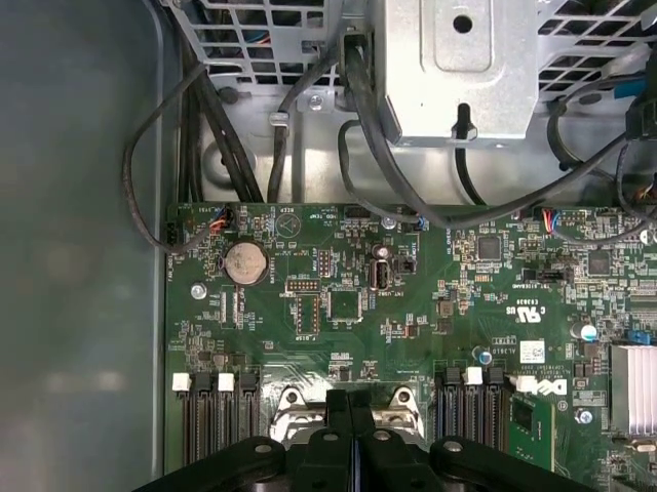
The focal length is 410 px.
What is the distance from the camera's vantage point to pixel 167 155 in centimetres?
20.6

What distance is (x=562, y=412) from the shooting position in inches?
8.11

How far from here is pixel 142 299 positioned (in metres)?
0.182

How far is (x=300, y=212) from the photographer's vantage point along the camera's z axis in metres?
0.205

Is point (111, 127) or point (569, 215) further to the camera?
point (569, 215)

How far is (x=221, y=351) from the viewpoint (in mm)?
201

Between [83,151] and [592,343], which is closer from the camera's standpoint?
[83,151]

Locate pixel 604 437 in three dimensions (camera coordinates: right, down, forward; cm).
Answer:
(14.2, 9.6, 20.6)

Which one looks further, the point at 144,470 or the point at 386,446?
the point at 144,470

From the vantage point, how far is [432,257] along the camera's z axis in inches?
8.12

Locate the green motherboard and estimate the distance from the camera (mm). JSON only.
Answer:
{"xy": [309, 309], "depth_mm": 203}

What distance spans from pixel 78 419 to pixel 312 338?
0.104m

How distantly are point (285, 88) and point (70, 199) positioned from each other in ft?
0.415

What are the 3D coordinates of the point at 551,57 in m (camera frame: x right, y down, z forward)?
(0.101, -0.087, 0.181)

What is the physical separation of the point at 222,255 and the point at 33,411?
3.98 inches

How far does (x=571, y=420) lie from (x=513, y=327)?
5.6 centimetres

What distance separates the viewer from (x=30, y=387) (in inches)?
4.29

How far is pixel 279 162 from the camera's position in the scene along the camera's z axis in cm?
21.8
